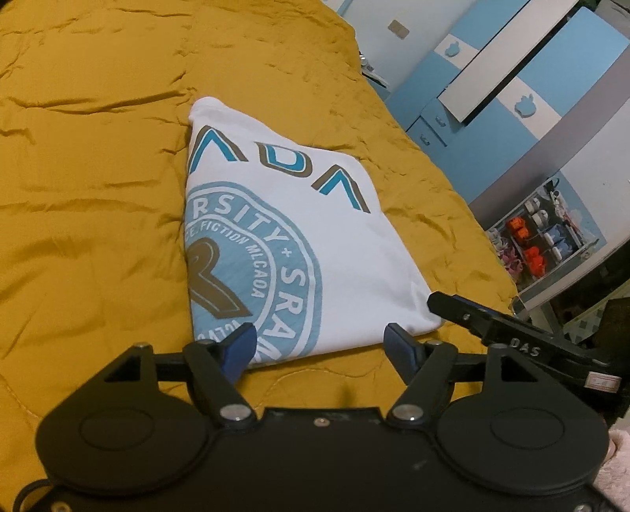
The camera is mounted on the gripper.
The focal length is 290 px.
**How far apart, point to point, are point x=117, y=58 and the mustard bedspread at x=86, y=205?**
34.4 cm

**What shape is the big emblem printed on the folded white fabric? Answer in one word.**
Circular

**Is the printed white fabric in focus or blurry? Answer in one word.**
Focused

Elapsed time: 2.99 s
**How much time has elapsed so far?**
2.99 seconds have elapsed.

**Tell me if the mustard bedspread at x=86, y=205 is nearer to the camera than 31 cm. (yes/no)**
yes

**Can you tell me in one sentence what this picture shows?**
A black gripper with blue-grey fingertips is in front of a folded white printed garment lying on a mustard-yellow bedspread, with blue and white cabinets in the background.

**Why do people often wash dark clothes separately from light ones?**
To stop dye from transferring

